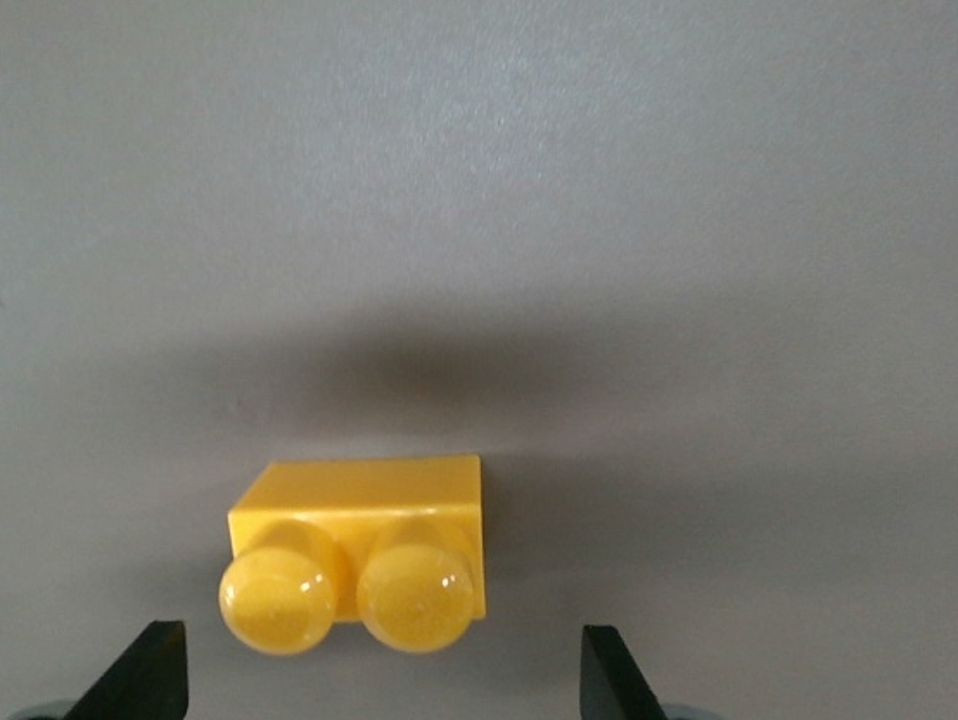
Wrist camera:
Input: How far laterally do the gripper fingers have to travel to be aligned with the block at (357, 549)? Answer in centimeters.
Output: left: 0.7 centimeters
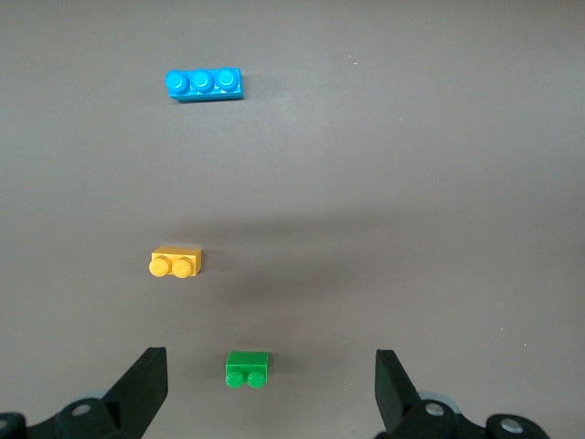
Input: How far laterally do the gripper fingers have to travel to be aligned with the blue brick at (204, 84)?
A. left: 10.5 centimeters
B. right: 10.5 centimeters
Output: A
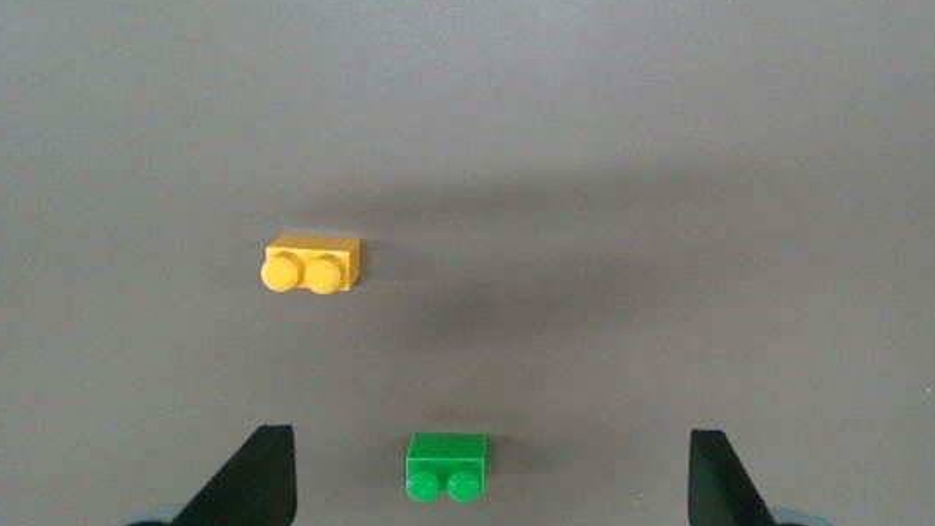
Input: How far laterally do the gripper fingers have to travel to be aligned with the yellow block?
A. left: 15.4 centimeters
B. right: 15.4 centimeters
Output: A
